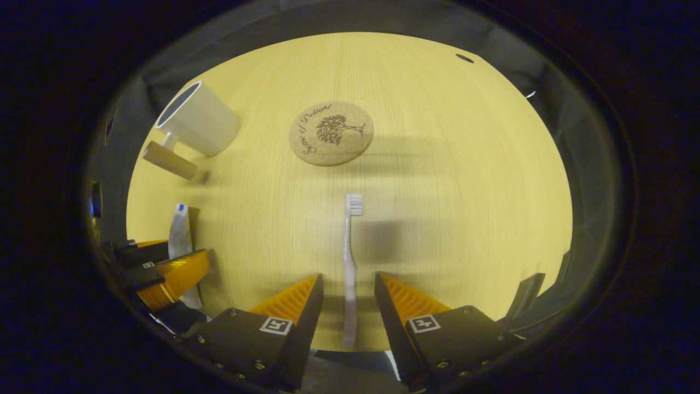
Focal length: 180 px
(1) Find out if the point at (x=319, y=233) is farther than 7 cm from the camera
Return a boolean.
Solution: True
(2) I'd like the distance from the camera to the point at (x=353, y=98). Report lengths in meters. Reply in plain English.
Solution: From the lens, the point at (x=353, y=98) is about 0.165 m away.
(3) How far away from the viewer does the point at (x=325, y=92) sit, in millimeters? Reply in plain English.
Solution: Relative to the camera, the point at (x=325, y=92) sits at a depth of 168 mm.
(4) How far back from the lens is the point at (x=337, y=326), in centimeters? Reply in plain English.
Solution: Along the camera's viewing axis, the point at (x=337, y=326) is 12.7 cm out.
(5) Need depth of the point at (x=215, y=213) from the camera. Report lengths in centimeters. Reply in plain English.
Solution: In this image, the depth of the point at (x=215, y=213) is roughly 14.4 cm.
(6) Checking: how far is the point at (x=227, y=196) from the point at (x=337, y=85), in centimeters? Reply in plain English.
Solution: The actual distance between the point at (x=227, y=196) and the point at (x=337, y=85) is close to 19.2 cm.
